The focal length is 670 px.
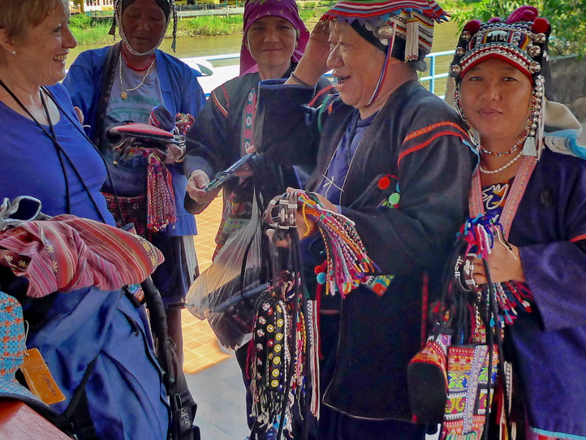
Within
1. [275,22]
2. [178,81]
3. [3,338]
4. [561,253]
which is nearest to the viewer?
[3,338]

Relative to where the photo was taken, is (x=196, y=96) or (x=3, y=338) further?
(x=196, y=96)

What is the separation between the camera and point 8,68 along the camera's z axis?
176 cm

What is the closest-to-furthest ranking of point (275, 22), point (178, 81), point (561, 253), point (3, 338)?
point (3, 338) < point (561, 253) < point (275, 22) < point (178, 81)

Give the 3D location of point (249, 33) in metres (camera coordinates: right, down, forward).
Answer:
(-0.16, -0.69, 2.44)

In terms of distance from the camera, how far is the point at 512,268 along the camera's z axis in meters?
1.59

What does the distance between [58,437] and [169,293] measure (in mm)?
1784

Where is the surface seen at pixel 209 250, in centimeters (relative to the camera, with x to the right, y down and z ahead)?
(-68, 25, 544)

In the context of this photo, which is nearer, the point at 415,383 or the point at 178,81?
the point at 415,383

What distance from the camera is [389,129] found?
5.75 ft

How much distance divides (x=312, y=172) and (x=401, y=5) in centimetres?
61

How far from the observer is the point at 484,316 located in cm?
167

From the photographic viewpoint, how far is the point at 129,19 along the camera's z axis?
2.64m

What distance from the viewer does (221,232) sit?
97.3 inches

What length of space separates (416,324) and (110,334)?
0.79m

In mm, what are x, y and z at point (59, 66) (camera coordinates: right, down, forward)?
(-651, -429, 1822)

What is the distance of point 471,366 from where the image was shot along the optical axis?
1.69 m

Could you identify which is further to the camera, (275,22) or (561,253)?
(275,22)

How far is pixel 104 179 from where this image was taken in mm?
1926

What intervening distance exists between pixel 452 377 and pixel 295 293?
469 mm

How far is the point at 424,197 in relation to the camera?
1647 mm

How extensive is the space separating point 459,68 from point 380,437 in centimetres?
101

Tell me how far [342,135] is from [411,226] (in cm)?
42
